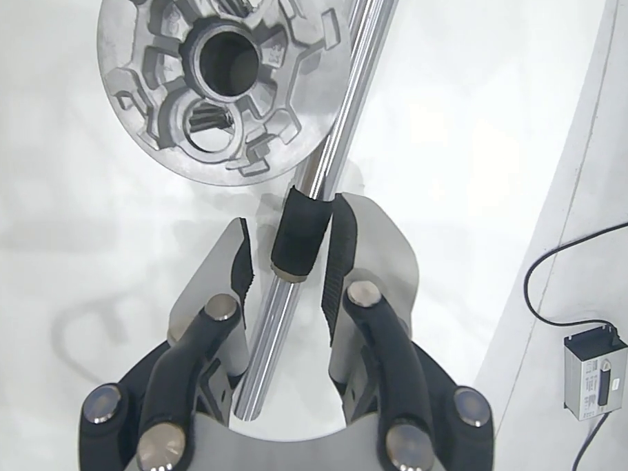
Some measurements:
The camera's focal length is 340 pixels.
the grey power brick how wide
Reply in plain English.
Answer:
Just about 14.4 centimetres.
